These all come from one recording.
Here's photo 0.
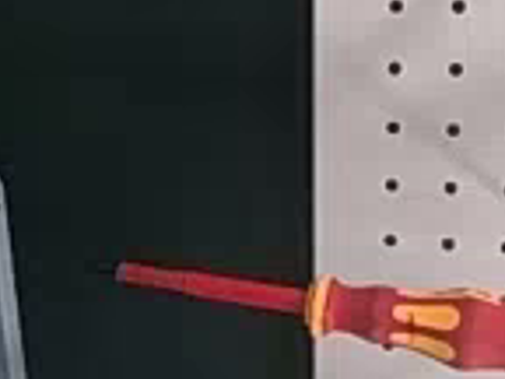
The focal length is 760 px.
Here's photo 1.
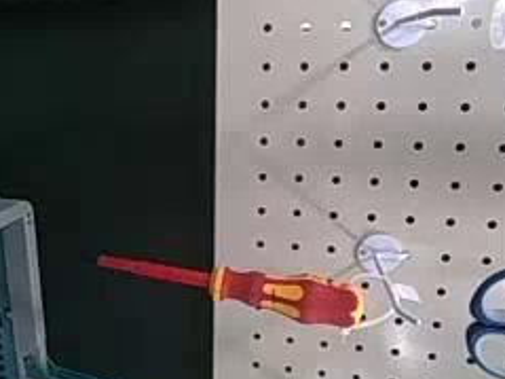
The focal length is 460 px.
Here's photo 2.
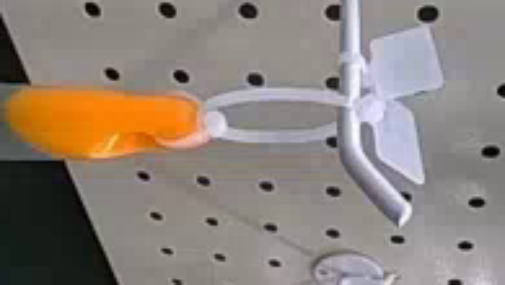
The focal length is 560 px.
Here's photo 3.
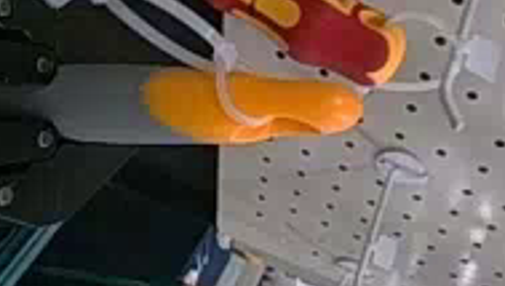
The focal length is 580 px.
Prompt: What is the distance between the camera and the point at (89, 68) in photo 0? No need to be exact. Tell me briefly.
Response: Approximately 42 centimeters.

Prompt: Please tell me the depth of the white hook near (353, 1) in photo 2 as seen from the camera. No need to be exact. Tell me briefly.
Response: The white hook near (353, 1) in photo 2 sits about 13 centimeters away.

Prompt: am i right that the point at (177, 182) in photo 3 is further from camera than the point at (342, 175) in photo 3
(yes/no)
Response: Yes

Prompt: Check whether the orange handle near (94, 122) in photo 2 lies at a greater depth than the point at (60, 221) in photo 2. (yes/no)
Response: No

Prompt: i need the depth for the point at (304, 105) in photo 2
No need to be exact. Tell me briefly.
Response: It's roughly 21 centimeters from the lens.

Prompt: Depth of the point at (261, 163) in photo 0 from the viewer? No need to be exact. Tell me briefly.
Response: The camera is 41 centimeters from the point at (261, 163) in photo 0.

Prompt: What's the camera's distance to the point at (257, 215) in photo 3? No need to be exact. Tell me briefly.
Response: That's 53 centimeters.

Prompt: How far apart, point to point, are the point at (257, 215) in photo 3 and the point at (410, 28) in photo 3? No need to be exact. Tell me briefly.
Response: roughly 27 centimeters

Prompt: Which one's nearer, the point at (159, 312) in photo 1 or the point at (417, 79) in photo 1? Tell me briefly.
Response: Looks like the point at (417, 79) in photo 1.

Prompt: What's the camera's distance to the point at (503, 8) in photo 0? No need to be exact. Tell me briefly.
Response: Its depth is about 34 centimeters.

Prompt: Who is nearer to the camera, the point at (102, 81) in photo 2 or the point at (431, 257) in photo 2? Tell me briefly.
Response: The point at (102, 81) in photo 2 is nearer.

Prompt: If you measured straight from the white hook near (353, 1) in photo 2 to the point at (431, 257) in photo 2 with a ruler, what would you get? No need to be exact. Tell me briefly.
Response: About 17 centimeters, straight-line.

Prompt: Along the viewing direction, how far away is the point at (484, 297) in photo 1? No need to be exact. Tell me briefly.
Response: Maybe 30 centimeters.

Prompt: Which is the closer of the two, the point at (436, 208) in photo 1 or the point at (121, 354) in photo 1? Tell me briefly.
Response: The point at (436, 208) in photo 1 sits closer.

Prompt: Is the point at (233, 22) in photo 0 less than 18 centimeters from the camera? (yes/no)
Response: No

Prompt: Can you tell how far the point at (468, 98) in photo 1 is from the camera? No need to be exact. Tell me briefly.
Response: 35 centimeters.

